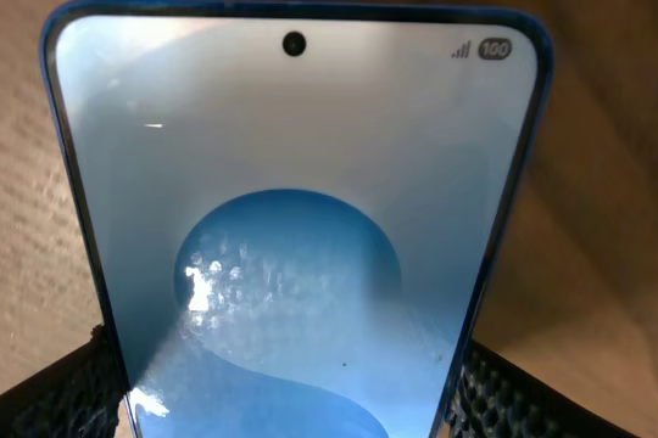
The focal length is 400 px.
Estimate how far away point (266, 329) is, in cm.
8.5
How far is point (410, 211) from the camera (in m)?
0.07
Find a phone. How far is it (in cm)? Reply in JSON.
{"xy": [297, 135], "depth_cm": 6.8}
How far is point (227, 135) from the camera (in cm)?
6.9
